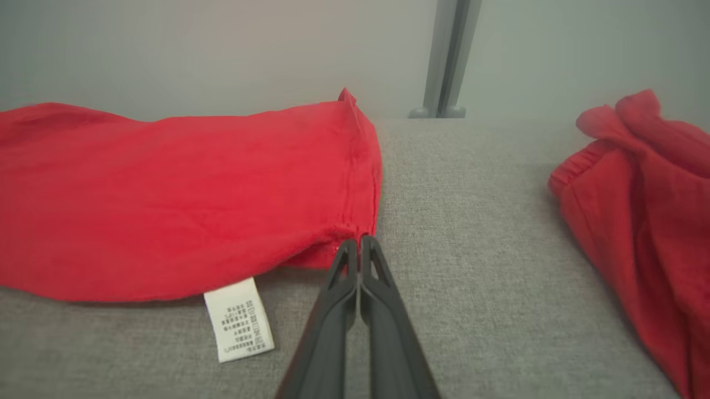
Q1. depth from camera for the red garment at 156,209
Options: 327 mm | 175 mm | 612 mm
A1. 175 mm

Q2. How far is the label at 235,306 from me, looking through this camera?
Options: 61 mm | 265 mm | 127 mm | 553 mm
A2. 127 mm

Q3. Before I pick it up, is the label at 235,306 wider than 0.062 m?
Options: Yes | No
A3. No

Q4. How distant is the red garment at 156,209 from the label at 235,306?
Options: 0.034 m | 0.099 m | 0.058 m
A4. 0.099 m

